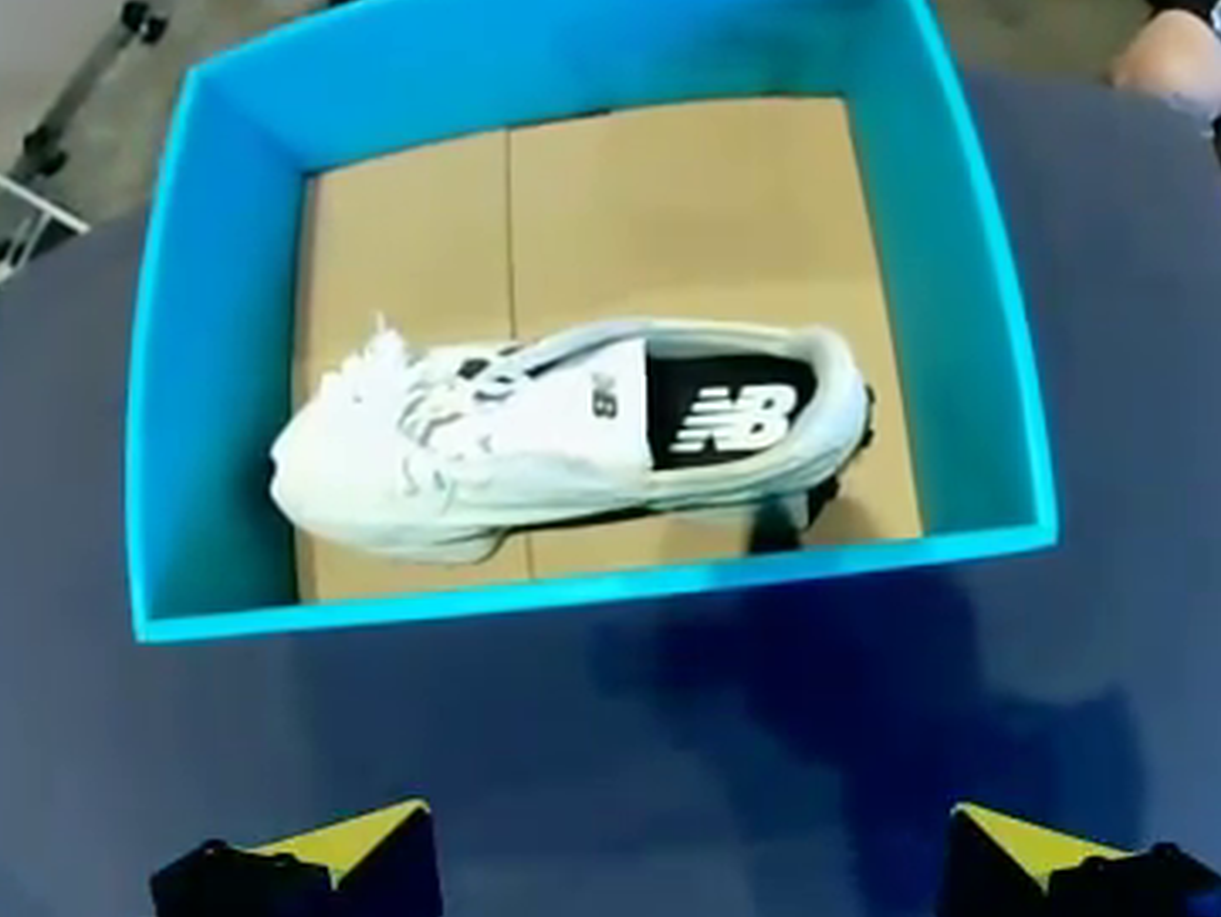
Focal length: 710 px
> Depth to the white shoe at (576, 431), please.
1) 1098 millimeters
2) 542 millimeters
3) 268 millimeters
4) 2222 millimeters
3
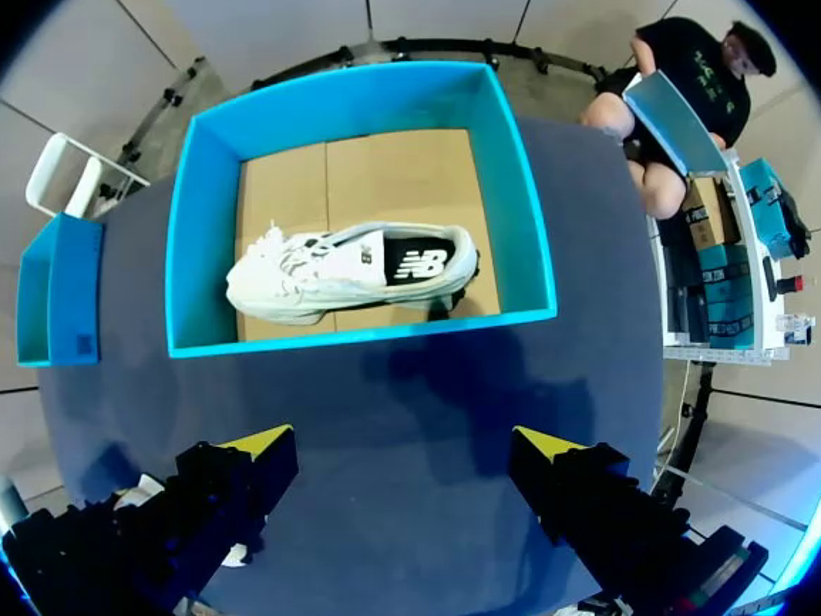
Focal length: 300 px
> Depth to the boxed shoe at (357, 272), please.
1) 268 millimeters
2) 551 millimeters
1
